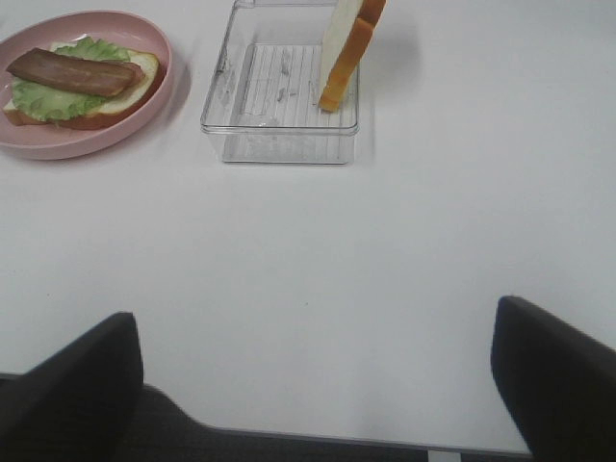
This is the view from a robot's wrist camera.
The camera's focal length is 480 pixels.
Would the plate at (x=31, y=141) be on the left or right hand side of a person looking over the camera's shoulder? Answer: left
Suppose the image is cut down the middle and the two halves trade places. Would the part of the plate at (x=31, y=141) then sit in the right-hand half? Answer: yes
